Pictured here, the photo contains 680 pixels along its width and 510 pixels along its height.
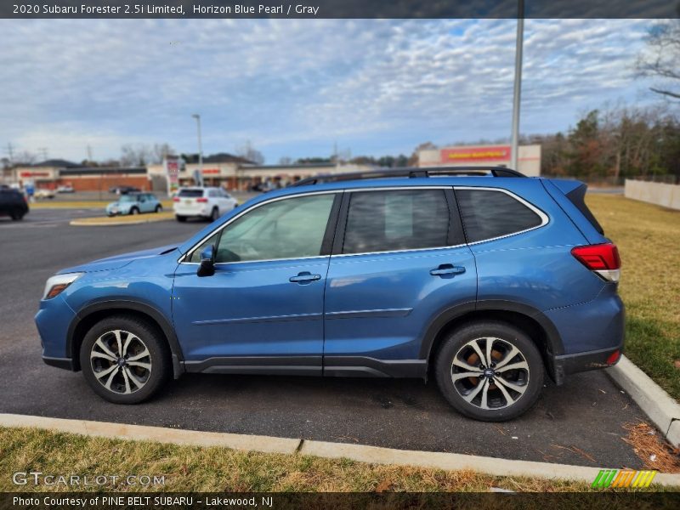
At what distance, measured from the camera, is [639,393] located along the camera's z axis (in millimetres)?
3303

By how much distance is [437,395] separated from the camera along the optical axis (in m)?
3.53

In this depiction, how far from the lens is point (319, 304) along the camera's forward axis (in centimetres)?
308

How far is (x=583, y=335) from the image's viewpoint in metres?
2.92

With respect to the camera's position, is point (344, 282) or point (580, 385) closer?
point (344, 282)

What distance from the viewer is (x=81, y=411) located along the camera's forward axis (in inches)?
131

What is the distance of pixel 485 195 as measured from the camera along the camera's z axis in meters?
3.18

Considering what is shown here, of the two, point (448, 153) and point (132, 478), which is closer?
point (132, 478)

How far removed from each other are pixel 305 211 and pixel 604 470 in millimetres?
2605

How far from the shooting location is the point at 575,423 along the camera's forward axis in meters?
3.08

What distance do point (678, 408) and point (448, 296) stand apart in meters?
1.79

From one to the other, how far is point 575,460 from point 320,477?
161 cm

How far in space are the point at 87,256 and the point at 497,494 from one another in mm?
11212

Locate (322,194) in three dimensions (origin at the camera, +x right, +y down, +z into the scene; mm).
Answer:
(-140, -488, 3377)

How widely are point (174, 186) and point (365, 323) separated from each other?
30.3 m

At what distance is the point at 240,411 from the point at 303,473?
102 centimetres

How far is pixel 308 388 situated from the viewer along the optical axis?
145 inches

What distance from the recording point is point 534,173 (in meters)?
49.8

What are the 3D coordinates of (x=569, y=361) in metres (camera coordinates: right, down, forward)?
(1.61, 0.75, 2.96)

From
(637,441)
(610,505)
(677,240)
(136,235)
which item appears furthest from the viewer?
(136,235)

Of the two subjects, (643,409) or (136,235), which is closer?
(643,409)

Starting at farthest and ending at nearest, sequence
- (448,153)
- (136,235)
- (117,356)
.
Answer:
(448,153) → (136,235) → (117,356)

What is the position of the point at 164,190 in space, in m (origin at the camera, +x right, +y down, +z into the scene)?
(-33.32, -12.18, 79.88)
